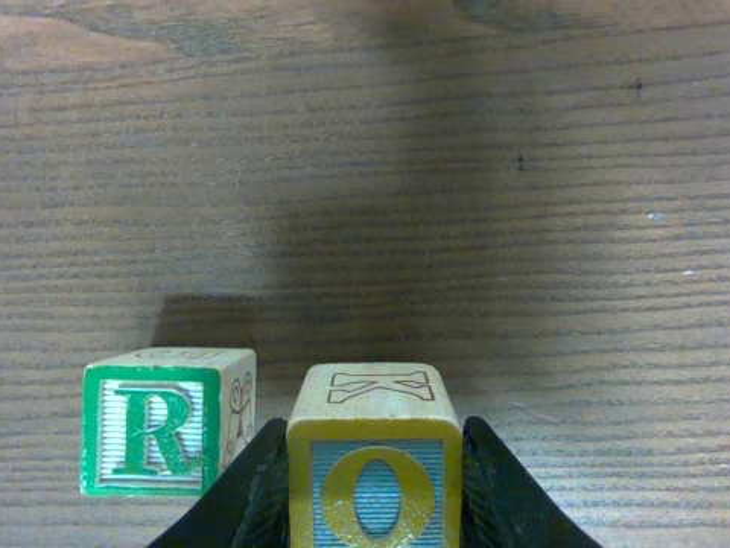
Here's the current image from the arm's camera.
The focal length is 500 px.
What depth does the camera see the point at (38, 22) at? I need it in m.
0.138 m

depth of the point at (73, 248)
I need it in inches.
5.3 in

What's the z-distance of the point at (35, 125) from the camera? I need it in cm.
13.7 cm

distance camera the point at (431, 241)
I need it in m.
0.133 m

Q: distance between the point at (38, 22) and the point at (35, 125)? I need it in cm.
2.9 cm

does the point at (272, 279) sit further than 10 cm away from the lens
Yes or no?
Yes

